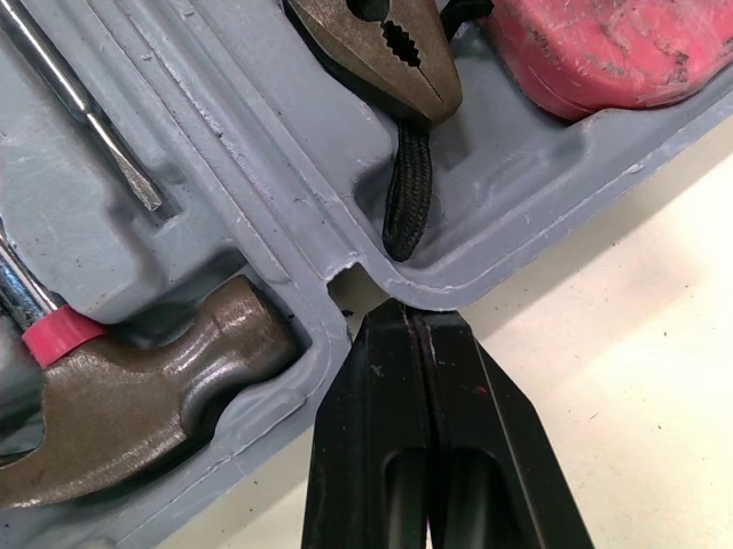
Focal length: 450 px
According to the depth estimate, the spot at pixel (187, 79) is 8.8 cm from the camera.
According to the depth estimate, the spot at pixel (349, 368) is 7.2 cm from the camera.
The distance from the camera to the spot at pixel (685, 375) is 11.3 cm.
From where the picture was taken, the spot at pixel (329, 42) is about 8.9 cm away.
